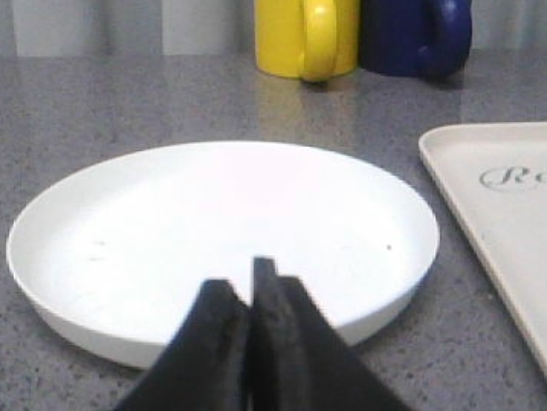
Which of the two, the spot at (205, 382) or the spot at (512, 203), is further from the camera?
Answer:
The spot at (512, 203)
What distance separates the spot at (512, 203) from the spot at (69, 229)? A rough figure will do.
Answer:
219mm
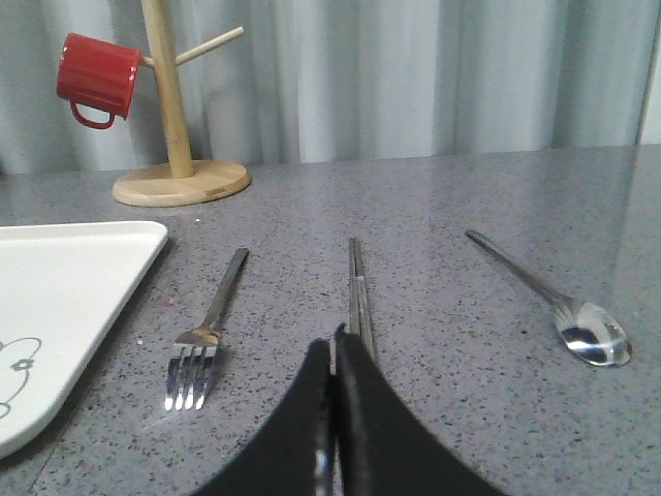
Which of the two, the spot at (148, 54) or the spot at (82, 303), is further from the camera?
Answer:
The spot at (148, 54)
What distance separates the spot at (271, 426) from the spot at (165, 21)? A rough figure will do.
Answer:
528mm
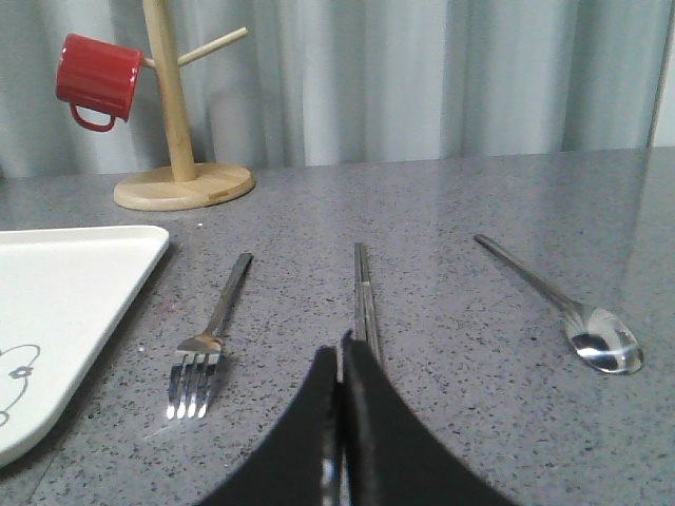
Which of the two, the spot at (219, 491) or the spot at (536, 120), is further from the camera?
Answer:
The spot at (536, 120)
What distance separates the spot at (536, 120) from the spot at (201, 294)? A rough figure will do.
Answer:
500mm
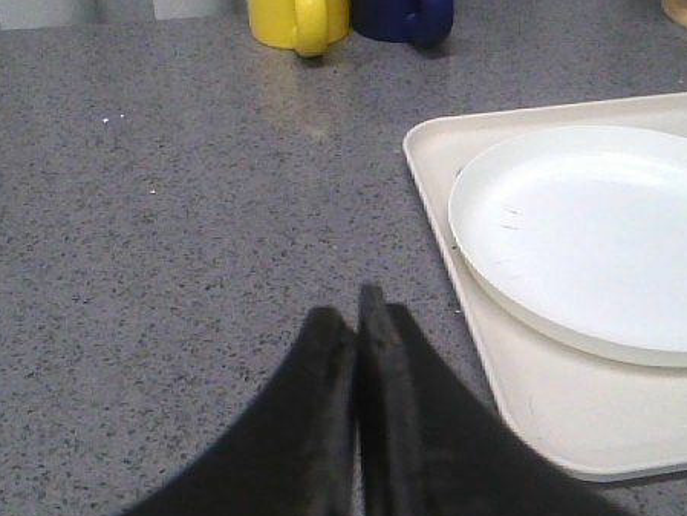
Which of the two, the spot at (658, 271) or the spot at (19, 150), is further from the camera?
Answer:
The spot at (19, 150)
What distance separates the spot at (657, 320) from the spot at (418, 360)? A rough figure will do.
Answer:
289mm
